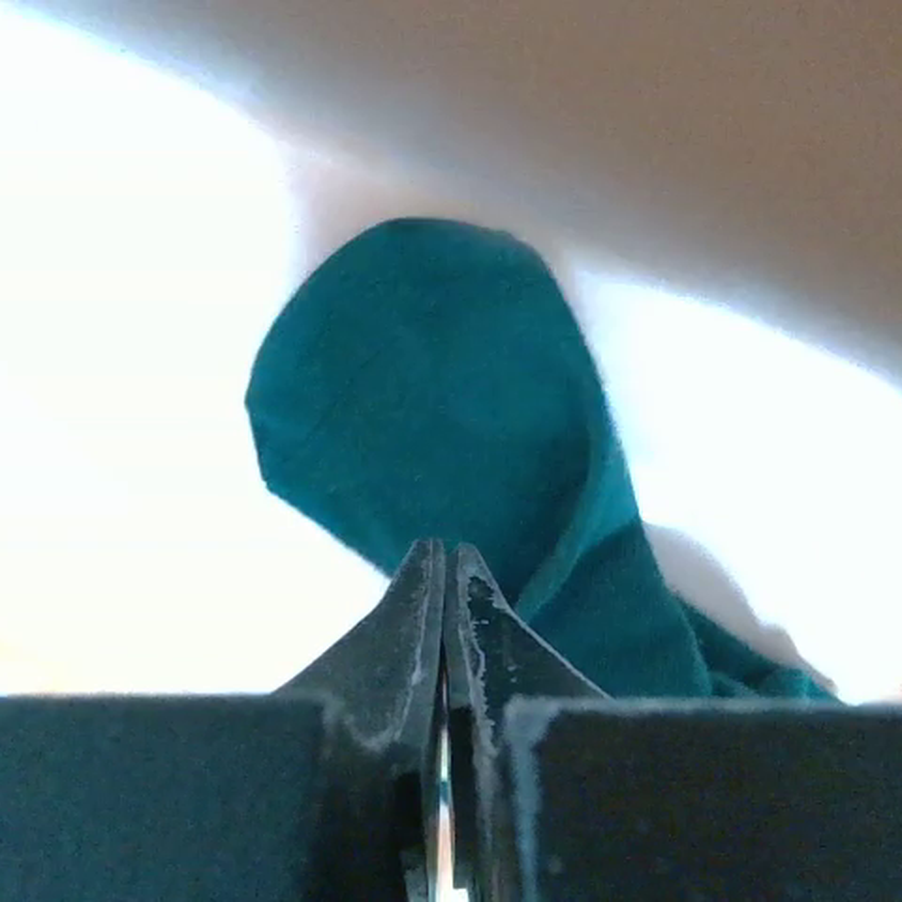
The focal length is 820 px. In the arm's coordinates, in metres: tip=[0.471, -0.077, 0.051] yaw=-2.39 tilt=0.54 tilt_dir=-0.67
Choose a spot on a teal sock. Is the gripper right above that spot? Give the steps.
Teal sock: at (436, 395)
Going straight down, the gripper lands at: (461, 492)
Offset right in the image ≈ -0.006 m
Offset up in the image ≈ 0.021 m
Image right, in the arm's axes = (cos(yaw), sin(yaw)) = (cos(-2.39), sin(-2.39)) = (-0.731, -0.683)
Image up, in the arm's axes = (-sin(yaw), cos(yaw)) = (0.683, -0.731)
Move = offset right · image right + offset up · image up = -0.006 · (-0.731, -0.683) + 0.021 · (0.683, -0.731) = (0.019, -0.011) m
New position = tip + move = (0.471, -0.077) + (0.019, -0.011) = (0.490, -0.088) m
Length of the move = √(0.019² + (-0.011)²) = 0.022 m
Lined up (within 0.02 m)? 0.022 ≥ 0.02, so no
